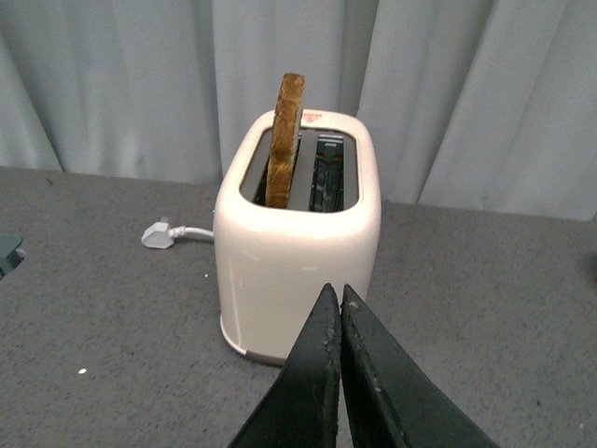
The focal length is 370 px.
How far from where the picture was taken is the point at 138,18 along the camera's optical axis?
1.512ft

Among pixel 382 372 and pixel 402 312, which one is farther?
pixel 402 312

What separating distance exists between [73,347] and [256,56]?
0.392 m

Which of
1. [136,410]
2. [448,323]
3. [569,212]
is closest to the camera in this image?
[136,410]

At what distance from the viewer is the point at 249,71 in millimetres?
488

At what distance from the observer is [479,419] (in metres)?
0.318

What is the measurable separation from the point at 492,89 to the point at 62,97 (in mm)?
598

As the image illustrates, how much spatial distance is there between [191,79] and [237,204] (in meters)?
0.327

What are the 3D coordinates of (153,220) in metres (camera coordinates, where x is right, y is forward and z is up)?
(-0.201, 0.518, 0.012)

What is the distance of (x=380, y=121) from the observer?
0.502 meters

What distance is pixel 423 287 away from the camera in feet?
1.449

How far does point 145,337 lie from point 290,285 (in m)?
0.182

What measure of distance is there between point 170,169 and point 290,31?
287 millimetres

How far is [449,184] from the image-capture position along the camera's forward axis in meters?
0.549

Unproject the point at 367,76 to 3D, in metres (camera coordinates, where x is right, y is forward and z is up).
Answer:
(0.086, 0.463, 0.191)

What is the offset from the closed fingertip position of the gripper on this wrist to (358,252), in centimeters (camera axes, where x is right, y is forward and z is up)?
(3.3, 16.5, 0.2)

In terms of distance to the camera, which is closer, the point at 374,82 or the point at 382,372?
the point at 382,372

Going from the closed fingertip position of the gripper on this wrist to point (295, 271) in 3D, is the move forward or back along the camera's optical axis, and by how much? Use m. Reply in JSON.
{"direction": "forward", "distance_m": 0.166}

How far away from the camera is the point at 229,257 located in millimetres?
278

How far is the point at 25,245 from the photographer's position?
466 mm

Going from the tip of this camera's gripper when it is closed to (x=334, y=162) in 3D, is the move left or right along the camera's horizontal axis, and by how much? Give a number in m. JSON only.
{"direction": "right", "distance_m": 0.027}

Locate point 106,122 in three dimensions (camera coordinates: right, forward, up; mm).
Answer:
(-293, 567, 164)

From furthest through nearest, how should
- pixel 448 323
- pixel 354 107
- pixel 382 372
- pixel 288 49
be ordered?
1. pixel 354 107
2. pixel 288 49
3. pixel 448 323
4. pixel 382 372

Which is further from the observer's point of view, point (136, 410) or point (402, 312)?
point (402, 312)

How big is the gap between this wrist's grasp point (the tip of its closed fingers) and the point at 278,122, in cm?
16.8

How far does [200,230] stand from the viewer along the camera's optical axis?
0.462 metres

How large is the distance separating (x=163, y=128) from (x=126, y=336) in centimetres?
32.2
